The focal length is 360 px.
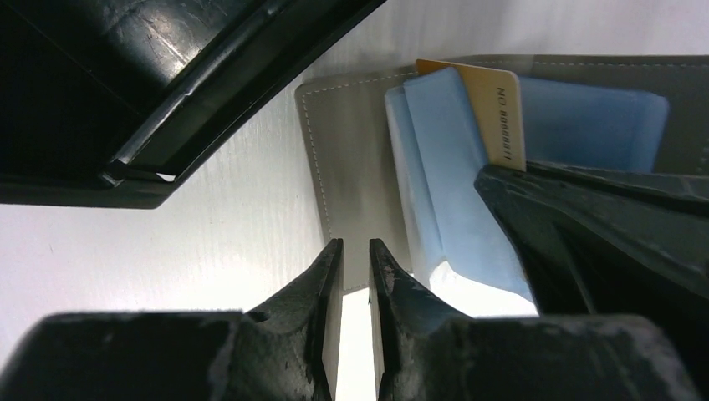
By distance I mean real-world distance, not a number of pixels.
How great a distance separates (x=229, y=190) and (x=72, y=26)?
7.8 cm

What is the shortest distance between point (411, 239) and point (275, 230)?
64 millimetres

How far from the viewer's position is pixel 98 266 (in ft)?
0.544

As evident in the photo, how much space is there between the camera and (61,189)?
0.093 metres

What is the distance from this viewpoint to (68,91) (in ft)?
0.408

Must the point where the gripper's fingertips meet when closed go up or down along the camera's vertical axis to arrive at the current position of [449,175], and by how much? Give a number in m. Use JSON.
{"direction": "up", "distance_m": 0.028}

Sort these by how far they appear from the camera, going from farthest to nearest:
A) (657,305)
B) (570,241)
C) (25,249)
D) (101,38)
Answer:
(25,249) > (101,38) > (570,241) > (657,305)

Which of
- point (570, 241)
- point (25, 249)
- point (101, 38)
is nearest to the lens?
point (570, 241)

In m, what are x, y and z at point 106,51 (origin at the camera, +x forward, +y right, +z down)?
(0.127, -0.090, -0.054)

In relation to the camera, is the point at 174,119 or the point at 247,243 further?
the point at 247,243

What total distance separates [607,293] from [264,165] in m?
0.129

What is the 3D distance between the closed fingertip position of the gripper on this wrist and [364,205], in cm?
2.8

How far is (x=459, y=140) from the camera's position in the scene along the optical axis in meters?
0.126

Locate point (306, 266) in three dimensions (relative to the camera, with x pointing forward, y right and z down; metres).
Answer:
(0.184, -0.027, 0.033)

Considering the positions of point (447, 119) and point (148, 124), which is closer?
point (148, 124)

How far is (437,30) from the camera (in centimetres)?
14.3

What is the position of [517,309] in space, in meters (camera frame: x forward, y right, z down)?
(0.223, 0.098, 0.067)

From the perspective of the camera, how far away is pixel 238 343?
35mm

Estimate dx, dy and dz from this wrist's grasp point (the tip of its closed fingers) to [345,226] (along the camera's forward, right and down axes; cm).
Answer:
(2.7, -0.5, -0.6)

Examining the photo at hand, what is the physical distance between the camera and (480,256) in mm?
140

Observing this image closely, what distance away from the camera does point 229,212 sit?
164 mm

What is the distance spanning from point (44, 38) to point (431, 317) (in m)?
0.153

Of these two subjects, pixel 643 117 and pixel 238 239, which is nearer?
pixel 643 117

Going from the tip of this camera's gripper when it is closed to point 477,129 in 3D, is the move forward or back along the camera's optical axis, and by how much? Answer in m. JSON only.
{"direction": "back", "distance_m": 0.028}

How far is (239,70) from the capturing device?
105 mm
